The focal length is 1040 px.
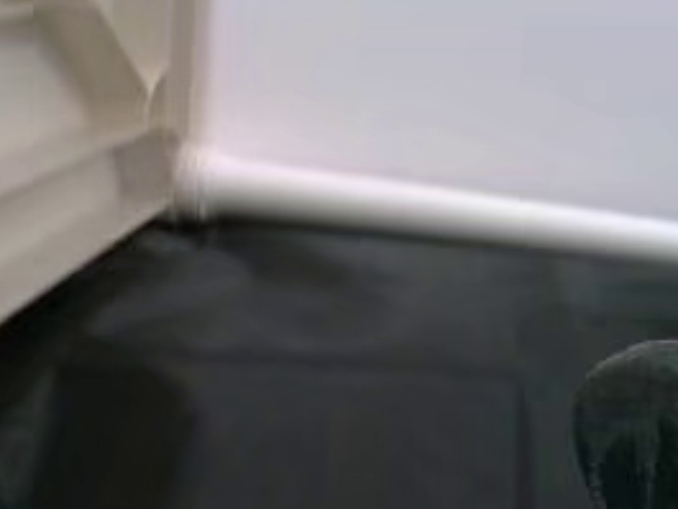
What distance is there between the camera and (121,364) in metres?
0.424

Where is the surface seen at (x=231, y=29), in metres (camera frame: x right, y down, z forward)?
(-0.064, -0.131, 0.619)

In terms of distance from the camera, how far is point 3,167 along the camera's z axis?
1.340 feet

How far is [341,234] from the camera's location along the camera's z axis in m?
0.629

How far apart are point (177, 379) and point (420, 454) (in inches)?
4.04

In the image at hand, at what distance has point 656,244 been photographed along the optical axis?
0.621 metres

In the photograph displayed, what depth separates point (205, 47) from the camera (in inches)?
24.33

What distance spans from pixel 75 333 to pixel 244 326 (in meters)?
0.087

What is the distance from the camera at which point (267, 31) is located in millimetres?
619

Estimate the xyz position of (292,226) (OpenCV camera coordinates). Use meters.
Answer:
(-0.029, -0.016, 0.631)

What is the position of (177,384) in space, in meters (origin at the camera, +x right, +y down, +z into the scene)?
(-0.066, 0.053, 0.415)

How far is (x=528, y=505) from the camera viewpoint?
366mm

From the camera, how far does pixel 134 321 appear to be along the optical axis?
47.6cm

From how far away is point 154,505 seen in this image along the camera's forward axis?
1.029 ft

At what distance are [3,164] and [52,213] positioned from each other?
65 millimetres
